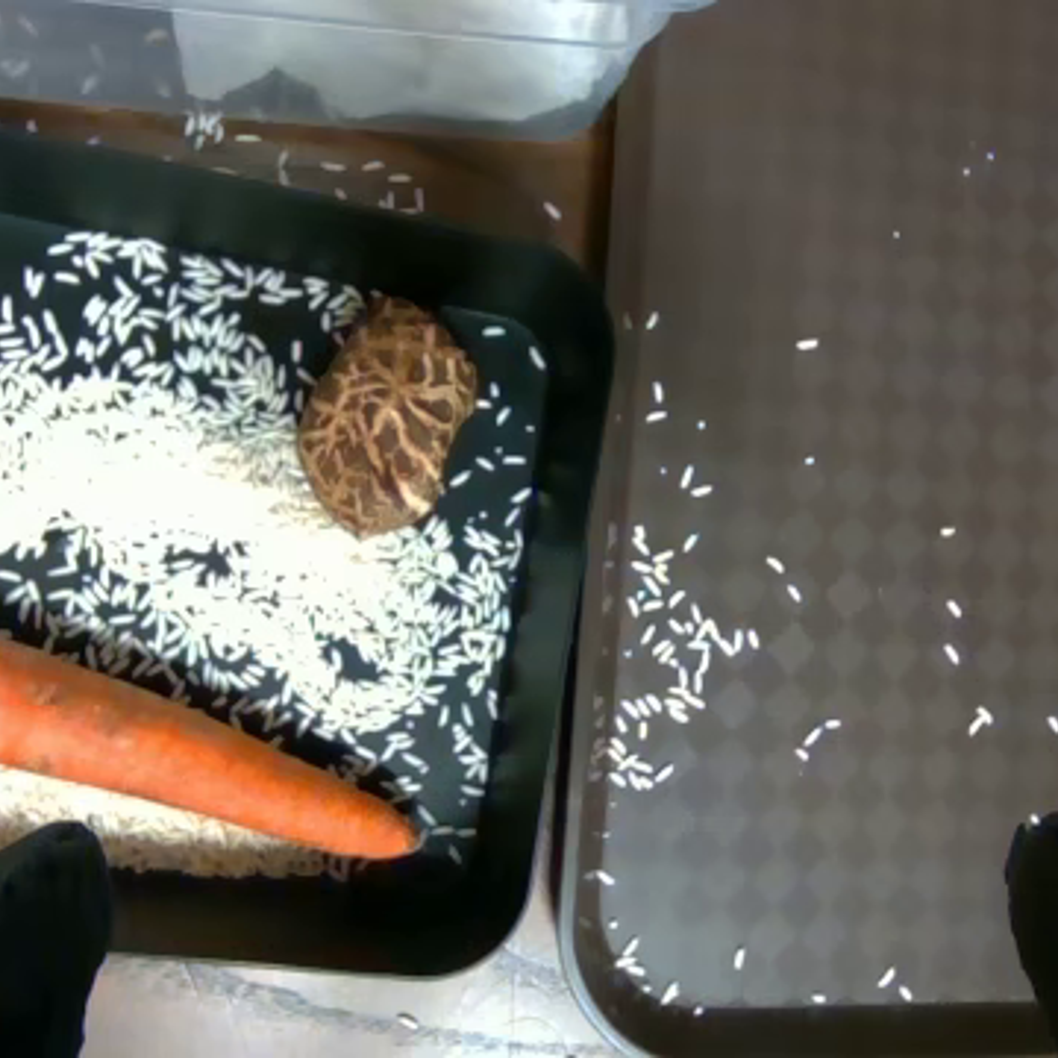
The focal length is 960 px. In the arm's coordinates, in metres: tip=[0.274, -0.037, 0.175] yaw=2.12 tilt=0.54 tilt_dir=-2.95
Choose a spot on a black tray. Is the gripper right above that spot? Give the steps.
Black tray: at (401, 921)
Where the gripper would land: (425, 678)
Offset right in the picture ≈ -0.006 m
Offset up in the picture ≈ -0.065 m
Picture right, in the arm's axes = (cos(yaw), sin(yaw)) = (cos(2.12), sin(2.12)) = (-0.522, 0.853)
Picture up, in the arm's axes = (-sin(yaw), cos(yaw)) = (-0.853, -0.522)
Move = offset right × picture right + offset up × picture up = -0.006 × (-0.522, 0.853) + (-0.065) × (-0.853, -0.522) = (0.059, 0.029) m
New position = tip + move = (0.274, -0.037) + (0.059, 0.029) = (0.333, -0.008) m
Length of the move = √(0.059² + 0.029²) = 0.066 m
Lined up (within 0.02 m)? 0.066 ≥ 0.02, so no
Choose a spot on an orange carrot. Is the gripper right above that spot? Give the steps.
Orange carrot: at (22, 709)
Where the gripper would land: (425, 678)
Offset right in the picture ≈ -0.099 m
Offset up in the picture ≈ -0.004 m
Picture right, in the arm's axes = (cos(yaw), sin(yaw)) = (cos(2.12), sin(2.12)) = (-0.522, 0.853)
Picture up, in the arm's axes = (-sin(yaw), cos(yaw)) = (-0.853, -0.522)
Move = offset right × picture right + offset up × picture up = -0.099 × (-0.522, 0.853) + (-0.004) × (-0.853, -0.522) = (0.055, -0.082) m
New position = tip + move = (0.274, -0.037) + (0.055, -0.082) = (0.329, -0.119) m
Length of the move = √(0.055² + (-0.082)²) = 0.099 m
Lined up (within 0.02 m)? 0.099 ≥ 0.02, so no
